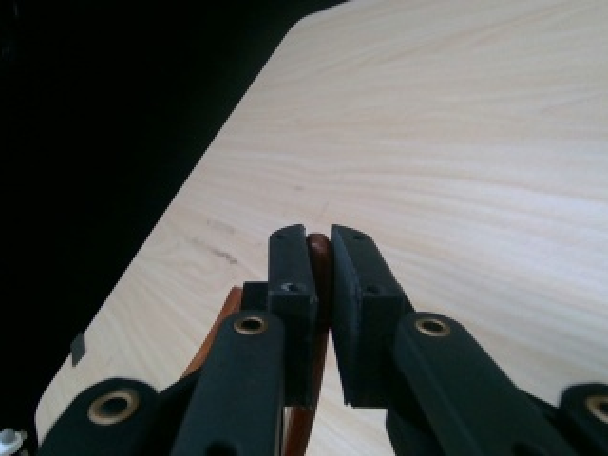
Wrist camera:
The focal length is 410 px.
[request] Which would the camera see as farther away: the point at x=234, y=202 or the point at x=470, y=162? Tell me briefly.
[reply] Probably the point at x=234, y=202.
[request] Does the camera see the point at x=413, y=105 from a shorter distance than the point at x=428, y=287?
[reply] no
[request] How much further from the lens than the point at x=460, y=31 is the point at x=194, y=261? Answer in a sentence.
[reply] That's about 7.2 cm.
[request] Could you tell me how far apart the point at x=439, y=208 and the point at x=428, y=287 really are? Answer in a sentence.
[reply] They're about 5.2 cm apart.
